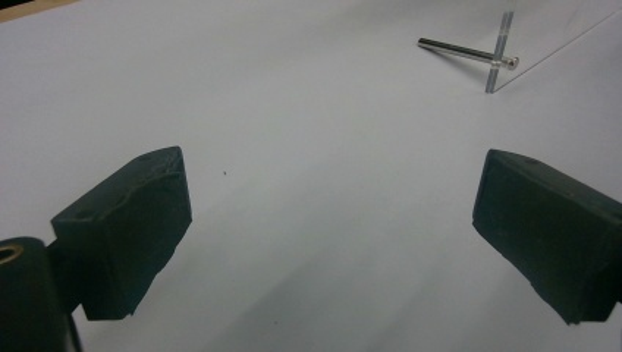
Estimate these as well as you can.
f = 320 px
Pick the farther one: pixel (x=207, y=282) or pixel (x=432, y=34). Pixel (x=432, y=34).
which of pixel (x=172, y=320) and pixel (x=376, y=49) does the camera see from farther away Pixel (x=376, y=49).
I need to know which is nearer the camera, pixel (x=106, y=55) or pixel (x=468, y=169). Pixel (x=468, y=169).
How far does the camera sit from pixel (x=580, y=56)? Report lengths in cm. About 22 cm.
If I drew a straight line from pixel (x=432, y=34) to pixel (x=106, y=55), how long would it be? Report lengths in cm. About 25 cm.
